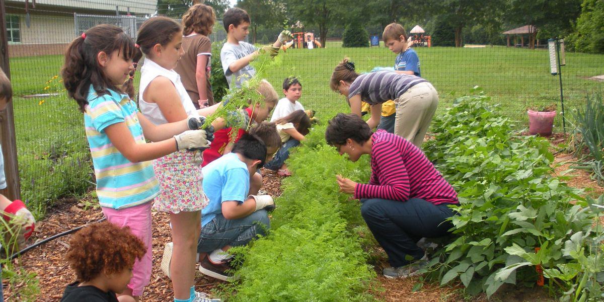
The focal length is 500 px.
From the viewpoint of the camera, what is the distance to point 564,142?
21.9ft

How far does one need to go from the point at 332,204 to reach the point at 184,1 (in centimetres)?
2529

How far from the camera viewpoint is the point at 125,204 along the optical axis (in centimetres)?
248

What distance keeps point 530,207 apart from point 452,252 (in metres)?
0.59

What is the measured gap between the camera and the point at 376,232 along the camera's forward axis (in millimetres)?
3500

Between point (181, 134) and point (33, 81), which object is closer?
point (181, 134)

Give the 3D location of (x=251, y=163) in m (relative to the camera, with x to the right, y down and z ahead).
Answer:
(-0.35, 0.09, 3.56)

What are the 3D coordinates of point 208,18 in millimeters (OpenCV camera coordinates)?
(-934, -1322, 5047)

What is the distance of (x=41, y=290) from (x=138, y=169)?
152cm

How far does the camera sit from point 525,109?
925cm

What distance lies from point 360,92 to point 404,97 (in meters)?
0.42

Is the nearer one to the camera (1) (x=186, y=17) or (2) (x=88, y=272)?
(2) (x=88, y=272)

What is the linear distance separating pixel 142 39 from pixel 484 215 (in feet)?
7.32

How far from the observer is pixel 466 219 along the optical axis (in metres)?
3.05

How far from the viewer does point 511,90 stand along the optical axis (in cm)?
1302

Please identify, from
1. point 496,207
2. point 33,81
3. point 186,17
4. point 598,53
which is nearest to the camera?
point 496,207

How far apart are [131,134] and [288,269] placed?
105 centimetres

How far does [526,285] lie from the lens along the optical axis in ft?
9.82

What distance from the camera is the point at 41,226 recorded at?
445 centimetres

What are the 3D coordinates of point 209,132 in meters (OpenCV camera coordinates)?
(-0.48, -0.10, 2.60)

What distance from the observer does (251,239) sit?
11.4ft

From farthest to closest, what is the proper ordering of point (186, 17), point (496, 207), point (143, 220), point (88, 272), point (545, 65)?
1. point (545, 65)
2. point (186, 17)
3. point (496, 207)
4. point (143, 220)
5. point (88, 272)

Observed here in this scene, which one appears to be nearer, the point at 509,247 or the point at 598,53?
the point at 509,247
